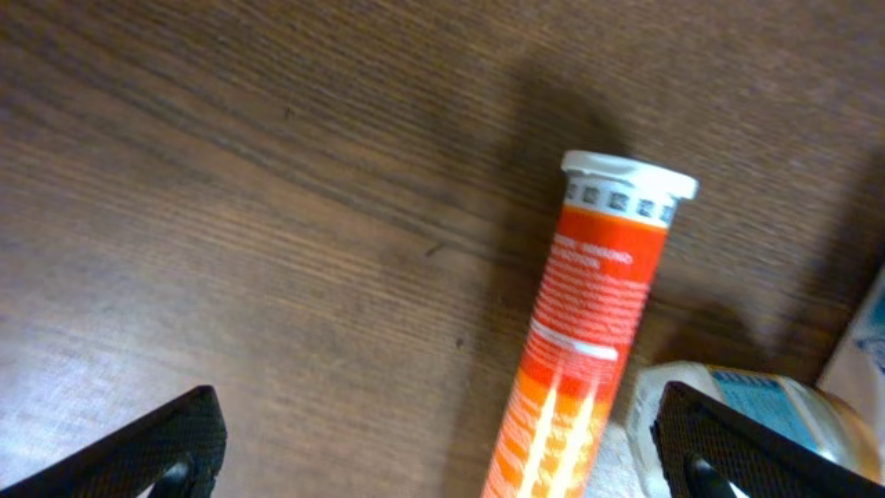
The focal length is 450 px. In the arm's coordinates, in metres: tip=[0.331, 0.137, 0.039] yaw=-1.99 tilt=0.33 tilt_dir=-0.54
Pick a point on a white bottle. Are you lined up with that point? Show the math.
White bottle: pixel (784, 406)
Where the gripper would land: (435, 334)
Error right in the image: about 0.097 m
Error up in the image: about -0.013 m
Image right, in the arm's axes = (cos(yaw), sin(yaw)) = (cos(-1.99), sin(-1.99)) = (-0.407, -0.913)
Image up, in the arm's axes = (-sin(yaw), cos(yaw)) = (0.913, -0.407)
Move = error right * image right + error up * image up = 0.097 * (-0.407, -0.913) + (-0.013) * (0.913, -0.407) = (-0.051, -0.083) m
Goal = tip + move = (0.331, 0.137) + (-0.051, -0.083) = (0.280, 0.054) m
Length of the move = sqrt((-0.051)^2 + (-0.083)^2) = 0.097 m
Lined up (within 0.02 m)? 0.097 >= 0.02, so no
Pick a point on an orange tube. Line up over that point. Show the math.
Orange tube: pixel (625, 192)
Where the gripper would land: (435, 334)
Error right in the image: about 0.046 m
Error up in the image: about 0.046 m
Image right, in the arm's axes = (cos(yaw), sin(yaw)) = (cos(-1.99), sin(-1.99)) = (-0.407, -0.913)
Image up, in the arm's axes = (-sin(yaw), cos(yaw)) = (0.913, -0.407)
Move = error right * image right + error up * image up = 0.046 * (-0.407, -0.913) + 0.046 * (0.913, -0.407) = (0.023, -0.061) m
Goal = tip + move = (0.331, 0.137) + (0.023, -0.061) = (0.354, 0.076) m
Length of the move = sqrt(0.023^2 + (-0.061)^2) = 0.065 m
Already lined up (within 0.02 m)? 0.065 >= 0.02, so no
